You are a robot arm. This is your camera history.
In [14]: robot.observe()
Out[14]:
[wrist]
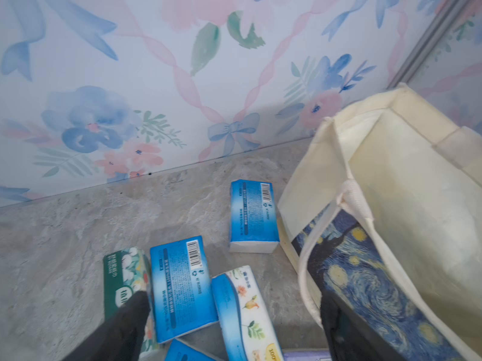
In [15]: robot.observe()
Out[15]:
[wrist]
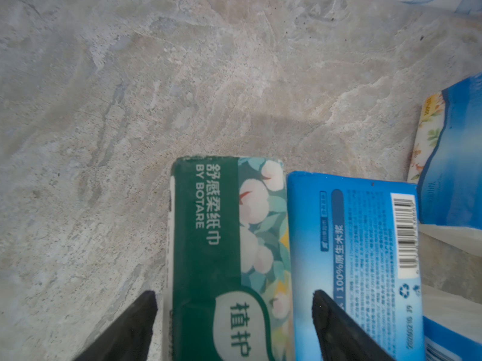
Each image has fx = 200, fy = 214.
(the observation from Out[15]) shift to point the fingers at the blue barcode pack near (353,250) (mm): right by 67 / up by 5
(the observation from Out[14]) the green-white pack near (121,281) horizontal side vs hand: left
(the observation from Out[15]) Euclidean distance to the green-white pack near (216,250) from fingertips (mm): 28
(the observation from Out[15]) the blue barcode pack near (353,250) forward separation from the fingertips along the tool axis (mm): 23
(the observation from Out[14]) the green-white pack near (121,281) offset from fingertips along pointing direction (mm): 140
